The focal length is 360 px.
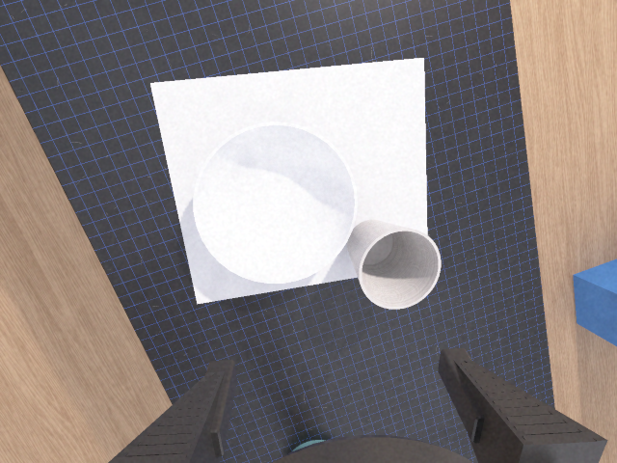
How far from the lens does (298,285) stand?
0.465 meters

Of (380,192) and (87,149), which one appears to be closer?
(87,149)

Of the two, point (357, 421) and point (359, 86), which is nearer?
point (359, 86)

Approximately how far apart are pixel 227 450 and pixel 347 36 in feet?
1.827

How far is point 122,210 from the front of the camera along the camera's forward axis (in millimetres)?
408

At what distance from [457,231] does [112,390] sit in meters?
1.210

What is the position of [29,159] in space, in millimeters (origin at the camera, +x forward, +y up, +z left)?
(978, 193, 749)

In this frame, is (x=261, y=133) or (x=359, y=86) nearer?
(x=261, y=133)

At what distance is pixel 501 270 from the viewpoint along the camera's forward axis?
0.507 meters

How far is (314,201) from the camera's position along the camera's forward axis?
0.433m

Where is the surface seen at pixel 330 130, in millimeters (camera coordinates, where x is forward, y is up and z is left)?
(421, 116, -25)

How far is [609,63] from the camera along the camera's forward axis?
1.167 metres

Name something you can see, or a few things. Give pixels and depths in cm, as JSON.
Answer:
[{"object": "cup", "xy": [393, 262], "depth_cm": 45.2}]

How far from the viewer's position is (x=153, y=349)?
0.456 m

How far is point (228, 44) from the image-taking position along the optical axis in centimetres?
38.2

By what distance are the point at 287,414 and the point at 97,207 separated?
366mm

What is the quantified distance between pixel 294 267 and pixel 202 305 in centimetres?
13.0

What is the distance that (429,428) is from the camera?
1.840 feet
